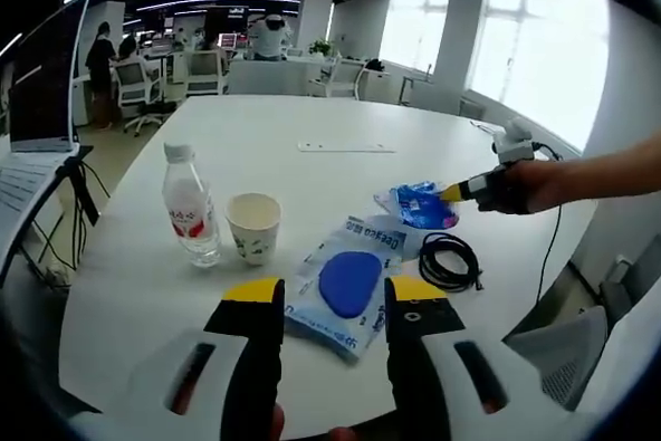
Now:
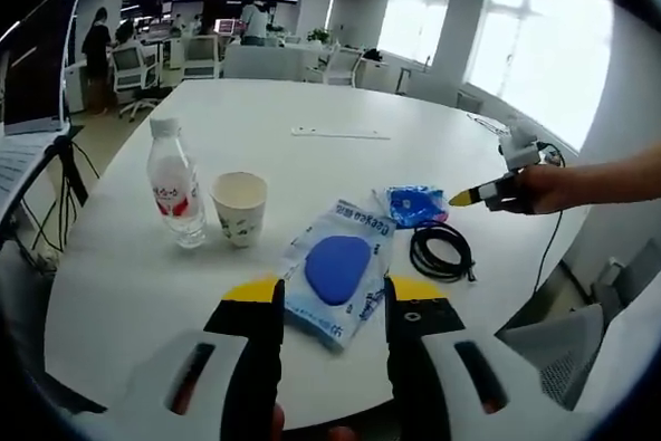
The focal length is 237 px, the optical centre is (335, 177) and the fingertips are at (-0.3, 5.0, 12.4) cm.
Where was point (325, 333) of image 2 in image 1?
[340, 344]
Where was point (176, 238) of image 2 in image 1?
[191, 258]
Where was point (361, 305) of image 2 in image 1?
[373, 317]
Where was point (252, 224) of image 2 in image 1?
[267, 244]
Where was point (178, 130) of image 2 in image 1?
[192, 155]
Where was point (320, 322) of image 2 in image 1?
[335, 335]
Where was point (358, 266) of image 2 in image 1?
[370, 280]
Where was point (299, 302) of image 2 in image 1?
[314, 315]
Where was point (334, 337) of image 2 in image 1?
[349, 348]
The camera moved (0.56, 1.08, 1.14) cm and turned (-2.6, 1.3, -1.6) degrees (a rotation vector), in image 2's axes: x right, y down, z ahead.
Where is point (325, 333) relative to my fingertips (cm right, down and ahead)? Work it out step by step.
Match in image 1: (340, 344)
Lens distortion: too large to triangulate
Estimated depth ≈ 19.6 cm
Right of the camera ≈ -1.0 cm
Down from the camera ≈ 15.4 cm
Offset = (right, down, depth) - fingertips = (-1.0, 15.4, 19.6) - (-0.3, 5.0, 12.4) = (-0.7, 10.4, 7.2) cm
Would the fingertips close on that exact spot? no
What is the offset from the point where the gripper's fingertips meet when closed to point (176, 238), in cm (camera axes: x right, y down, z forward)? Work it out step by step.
Match in image 1: (191, 258)
Lens distortion: too large to triangulate
Estimated depth ≈ 24.3 cm
Right of the camera ≈ -20.1 cm
Down from the camera ≈ 7.8 cm
Offset = (right, down, depth) - fingertips = (-20.1, 7.8, 24.3) - (-0.3, 5.0, 12.4) = (-19.8, 2.8, 11.9) cm
Would the fingertips close on that exact spot? no
